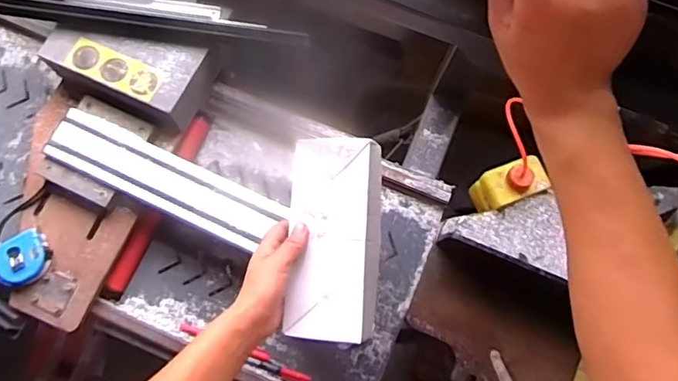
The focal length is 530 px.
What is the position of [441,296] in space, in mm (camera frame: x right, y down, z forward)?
(155, 158, 806)

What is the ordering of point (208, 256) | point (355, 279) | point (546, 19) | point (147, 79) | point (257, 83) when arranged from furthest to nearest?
point (257, 83) → point (208, 256) → point (147, 79) → point (355, 279) → point (546, 19)

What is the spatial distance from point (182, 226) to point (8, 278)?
0.24 metres

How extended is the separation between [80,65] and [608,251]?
0.72m

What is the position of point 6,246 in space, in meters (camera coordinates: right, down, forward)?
(-0.464, 0.077, 0.738)

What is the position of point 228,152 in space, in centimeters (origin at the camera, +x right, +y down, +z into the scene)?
(-18.0, -6.3, 85.6)

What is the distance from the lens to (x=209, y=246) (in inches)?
32.70

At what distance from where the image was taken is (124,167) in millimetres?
740

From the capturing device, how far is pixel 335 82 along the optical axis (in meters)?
1.12

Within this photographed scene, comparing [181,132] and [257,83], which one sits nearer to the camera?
[181,132]

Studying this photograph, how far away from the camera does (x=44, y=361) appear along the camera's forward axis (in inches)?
54.64

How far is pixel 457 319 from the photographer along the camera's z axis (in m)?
0.80

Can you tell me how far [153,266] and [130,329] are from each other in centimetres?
9.6

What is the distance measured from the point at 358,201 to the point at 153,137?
38.2 centimetres

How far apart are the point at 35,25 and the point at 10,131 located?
0.18 m

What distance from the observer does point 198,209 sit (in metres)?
0.73

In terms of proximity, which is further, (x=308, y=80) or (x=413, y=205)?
(x=308, y=80)

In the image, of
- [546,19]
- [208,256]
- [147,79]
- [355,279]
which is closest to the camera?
[546,19]

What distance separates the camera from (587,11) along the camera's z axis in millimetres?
300

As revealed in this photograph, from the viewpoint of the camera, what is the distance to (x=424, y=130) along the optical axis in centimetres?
88.0

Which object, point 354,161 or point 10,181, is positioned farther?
point 10,181

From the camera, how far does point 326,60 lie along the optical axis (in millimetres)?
1089

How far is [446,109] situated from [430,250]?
0.803 feet
